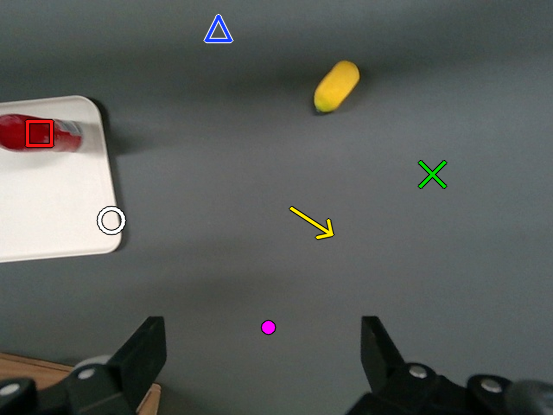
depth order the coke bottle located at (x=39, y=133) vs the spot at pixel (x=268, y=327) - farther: The spot at pixel (x=268, y=327)
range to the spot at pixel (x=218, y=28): 52.8 cm
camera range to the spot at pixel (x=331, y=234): 58.3 cm
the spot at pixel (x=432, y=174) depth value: 56.5 cm
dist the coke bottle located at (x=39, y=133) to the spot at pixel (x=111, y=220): 18.7 cm
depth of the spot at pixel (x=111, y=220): 58.1 cm
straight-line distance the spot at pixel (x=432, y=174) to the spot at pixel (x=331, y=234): 20.0 cm
